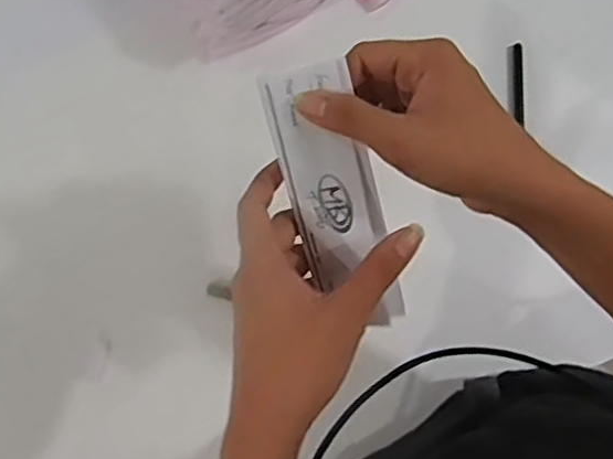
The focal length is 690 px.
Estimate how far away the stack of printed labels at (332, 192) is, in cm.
40.3
